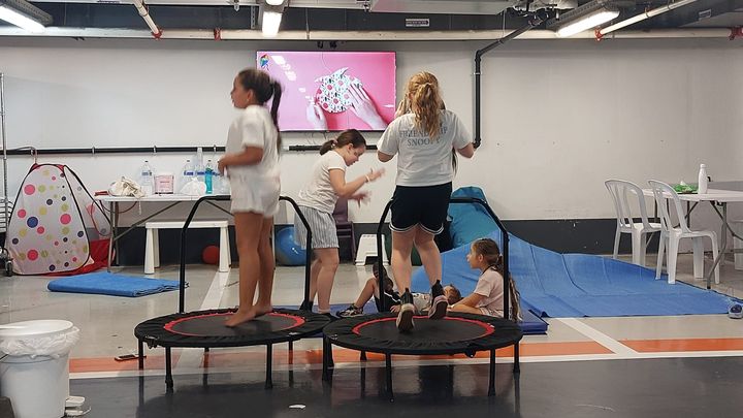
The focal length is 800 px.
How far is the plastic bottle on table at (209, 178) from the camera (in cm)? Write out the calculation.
Opposite edges: (209, 159), (209, 194)
Actual span ~ 39.7 cm
Span in the image = 194 - 159 = 35 px
Depth = focal length * actual span / span in the image = 800 * 39.7 / 35 = 907.4 cm
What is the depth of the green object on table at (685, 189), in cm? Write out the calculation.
Opposite edges: (673, 188), (697, 188)
Actual span ~ 23.6 cm
Span in the image = 697 - 673 = 24 px
Depth = focal length * actual span / span in the image = 800 * 23.6 / 24 = 786.7 cm
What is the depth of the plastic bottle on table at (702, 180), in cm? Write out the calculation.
Opposite edges: (703, 163), (702, 194)
Actual span ~ 29.3 cm
Span in the image = sqrt((703 - 702)**2 + (194 - 163)**2) = 31 px
Depth = focal length * actual span / span in the image = 800 * 29.3 / 31 = 756.1 cm
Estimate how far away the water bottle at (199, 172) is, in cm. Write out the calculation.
Opposite edges: (200, 159), (200, 180)
Actual span ~ 23.9 cm
Span in the image = 180 - 159 = 21 px
Depth = focal length * actual span / span in the image = 800 * 23.9 / 21 = 910.5 cm
